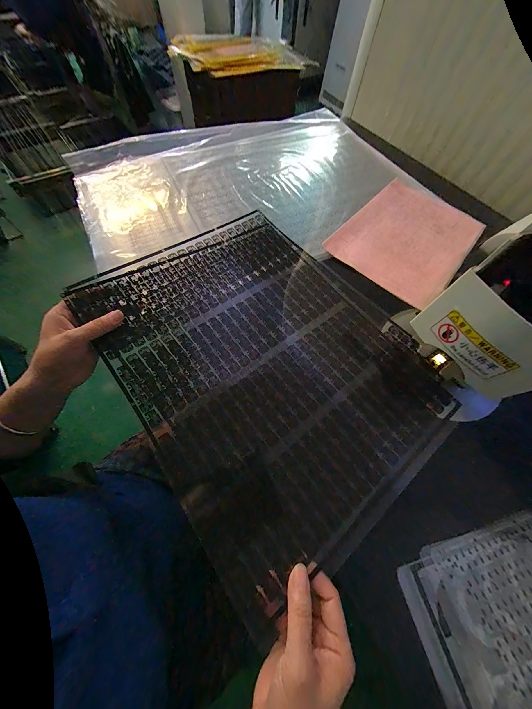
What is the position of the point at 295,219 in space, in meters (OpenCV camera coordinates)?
(0.058, -0.267, 0.449)

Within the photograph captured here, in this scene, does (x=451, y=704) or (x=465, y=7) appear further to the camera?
(x=465, y=7)

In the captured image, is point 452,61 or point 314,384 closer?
point 314,384

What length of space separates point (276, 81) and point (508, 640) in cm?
204.4

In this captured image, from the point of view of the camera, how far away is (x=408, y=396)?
308mm

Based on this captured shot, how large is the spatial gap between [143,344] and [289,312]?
0.702ft

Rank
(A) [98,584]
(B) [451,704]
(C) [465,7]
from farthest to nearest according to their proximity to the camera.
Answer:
(C) [465,7] → (A) [98,584] → (B) [451,704]

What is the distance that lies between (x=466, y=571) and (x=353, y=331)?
29.0 cm

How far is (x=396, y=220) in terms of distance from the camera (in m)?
0.46

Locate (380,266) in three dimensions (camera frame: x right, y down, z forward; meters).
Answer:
(0.203, -0.157, 0.404)

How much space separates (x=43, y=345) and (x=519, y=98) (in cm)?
104.2

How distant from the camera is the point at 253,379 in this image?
0.31 m

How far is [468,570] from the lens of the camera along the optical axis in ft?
0.76

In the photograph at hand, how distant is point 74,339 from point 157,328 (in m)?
0.09

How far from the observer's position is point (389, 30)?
2.034 feet

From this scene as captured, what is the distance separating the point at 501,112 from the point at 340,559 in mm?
978

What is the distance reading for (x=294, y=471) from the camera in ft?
0.86

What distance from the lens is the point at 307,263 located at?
0.40 meters

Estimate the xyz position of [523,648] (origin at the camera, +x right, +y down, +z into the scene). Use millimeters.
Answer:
(235, 269, 208)

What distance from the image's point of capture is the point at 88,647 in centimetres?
26.5

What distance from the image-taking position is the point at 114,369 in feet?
0.96

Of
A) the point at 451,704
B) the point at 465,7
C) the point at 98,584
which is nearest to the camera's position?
the point at 451,704

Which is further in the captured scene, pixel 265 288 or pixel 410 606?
pixel 265 288
